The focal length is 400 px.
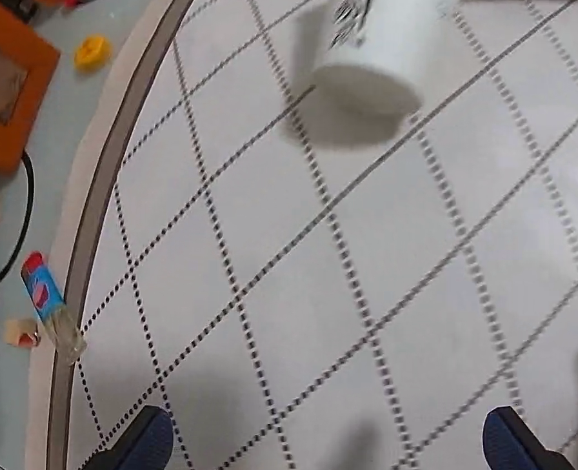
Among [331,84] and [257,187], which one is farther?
[257,187]

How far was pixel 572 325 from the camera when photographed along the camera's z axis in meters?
0.157

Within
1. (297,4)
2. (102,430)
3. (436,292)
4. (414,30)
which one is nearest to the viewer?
(414,30)

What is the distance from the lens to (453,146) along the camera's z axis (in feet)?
0.623

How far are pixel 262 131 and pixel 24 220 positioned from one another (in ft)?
0.649

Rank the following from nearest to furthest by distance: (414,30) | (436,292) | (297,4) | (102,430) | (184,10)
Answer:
1. (414,30)
2. (436,292)
3. (102,430)
4. (297,4)
5. (184,10)

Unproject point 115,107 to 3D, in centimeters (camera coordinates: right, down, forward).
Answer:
(-12.0, -9.1, 24.7)

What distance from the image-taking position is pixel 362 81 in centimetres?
16.7

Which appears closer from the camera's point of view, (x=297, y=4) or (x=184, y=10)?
(x=297, y=4)

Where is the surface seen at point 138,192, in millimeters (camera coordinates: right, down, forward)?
(-90, -27, 226)

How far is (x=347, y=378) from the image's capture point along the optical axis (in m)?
0.177

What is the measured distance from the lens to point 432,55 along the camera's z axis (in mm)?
165

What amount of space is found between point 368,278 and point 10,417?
28.5 centimetres

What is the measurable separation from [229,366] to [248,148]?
0.380 ft

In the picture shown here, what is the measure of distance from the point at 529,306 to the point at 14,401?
34.6cm

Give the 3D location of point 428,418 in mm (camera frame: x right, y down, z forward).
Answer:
(65, 86, 164)

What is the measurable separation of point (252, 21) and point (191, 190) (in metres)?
0.122

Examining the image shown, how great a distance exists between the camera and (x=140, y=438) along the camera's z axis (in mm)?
85

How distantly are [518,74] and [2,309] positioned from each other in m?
0.389

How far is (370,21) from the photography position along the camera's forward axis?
0.152 metres

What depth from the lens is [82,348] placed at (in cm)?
21.4

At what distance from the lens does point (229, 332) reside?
0.195m

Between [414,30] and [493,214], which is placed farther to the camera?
[493,214]
